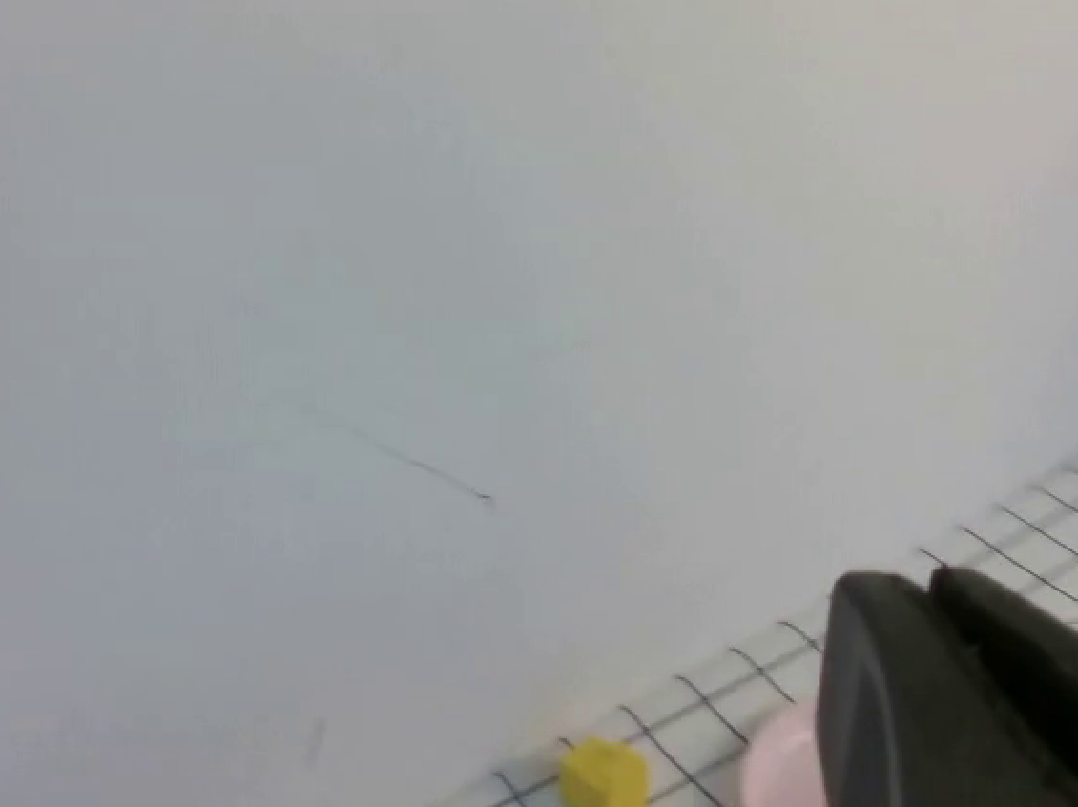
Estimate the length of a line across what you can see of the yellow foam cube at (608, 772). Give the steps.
Real span ~ 4.8 cm
Edge pixels: (559, 772), (647, 772)
Span in pixels = 647 - 559 = 88 px
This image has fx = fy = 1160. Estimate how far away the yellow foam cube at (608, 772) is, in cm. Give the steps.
Distance = focal length * real span / span in pixels = 1160 * 4.8 / 88 = 63.3 cm
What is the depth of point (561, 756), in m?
0.69
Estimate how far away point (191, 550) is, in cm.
50.4
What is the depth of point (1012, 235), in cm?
73.8
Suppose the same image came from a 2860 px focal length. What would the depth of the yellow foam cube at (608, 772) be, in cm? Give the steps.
Distance = focal length * real span / span in pixels = 2860 * 4.8 / 88 = 156.0 cm
